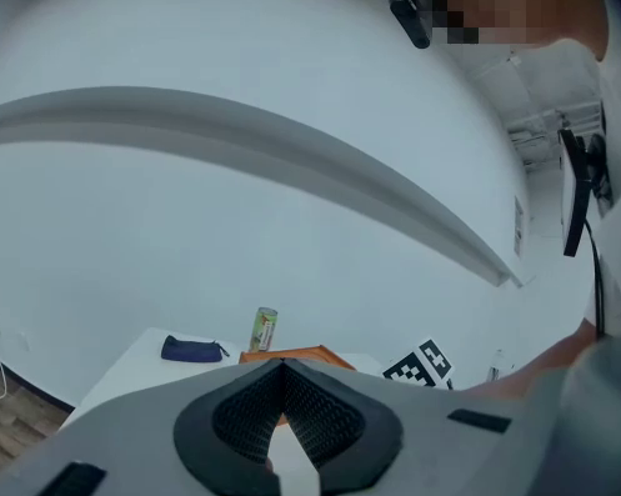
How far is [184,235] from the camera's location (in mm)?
547

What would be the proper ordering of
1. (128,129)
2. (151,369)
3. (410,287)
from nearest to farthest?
(151,369), (128,129), (410,287)

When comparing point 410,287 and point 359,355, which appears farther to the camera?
point 410,287

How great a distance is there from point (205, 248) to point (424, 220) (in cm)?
106.4

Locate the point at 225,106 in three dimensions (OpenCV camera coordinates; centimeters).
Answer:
(-24.5, -44.6, 48.0)

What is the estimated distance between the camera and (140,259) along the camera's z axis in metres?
0.484

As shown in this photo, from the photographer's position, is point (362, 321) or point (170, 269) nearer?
point (170, 269)

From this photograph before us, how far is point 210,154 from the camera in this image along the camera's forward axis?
0.576 metres

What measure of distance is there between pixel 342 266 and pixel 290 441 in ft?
2.062

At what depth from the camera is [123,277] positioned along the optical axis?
45.5 centimetres

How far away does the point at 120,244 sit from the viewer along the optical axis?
0.453 meters

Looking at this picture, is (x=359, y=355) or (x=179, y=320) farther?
(x=359, y=355)

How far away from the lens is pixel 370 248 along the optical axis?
2.730ft

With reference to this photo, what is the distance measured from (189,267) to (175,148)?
0.432m

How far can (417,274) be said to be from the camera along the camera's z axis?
0.966m

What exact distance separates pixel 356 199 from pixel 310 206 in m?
0.218

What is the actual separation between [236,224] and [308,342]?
555mm

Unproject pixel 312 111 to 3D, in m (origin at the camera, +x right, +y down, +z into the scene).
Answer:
(0.019, -0.439, 0.549)

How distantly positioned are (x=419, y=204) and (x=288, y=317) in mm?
805

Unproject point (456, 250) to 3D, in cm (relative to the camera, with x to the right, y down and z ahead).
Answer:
(97.9, -0.2, 113.2)

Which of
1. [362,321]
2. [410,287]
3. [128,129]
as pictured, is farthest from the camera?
[410,287]

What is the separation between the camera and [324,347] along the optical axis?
0.489 m

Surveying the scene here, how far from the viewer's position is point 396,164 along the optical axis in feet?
2.241
